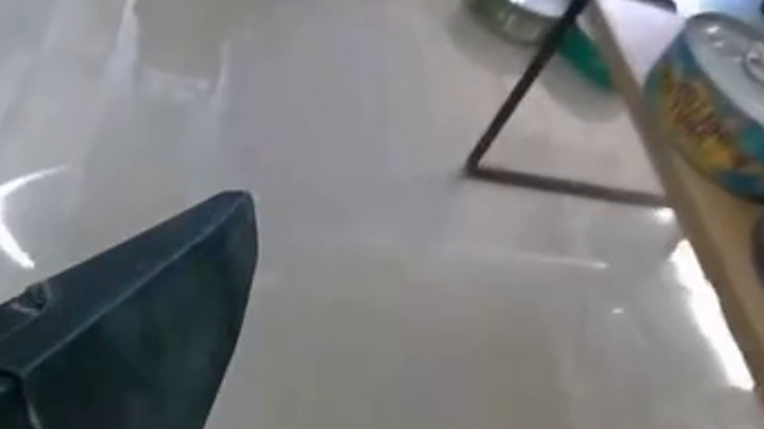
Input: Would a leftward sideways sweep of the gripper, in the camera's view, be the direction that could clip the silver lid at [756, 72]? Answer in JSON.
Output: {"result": "no"}
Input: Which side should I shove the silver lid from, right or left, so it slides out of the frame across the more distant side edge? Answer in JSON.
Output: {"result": "right"}
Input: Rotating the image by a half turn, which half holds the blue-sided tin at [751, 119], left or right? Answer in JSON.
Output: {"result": "left"}
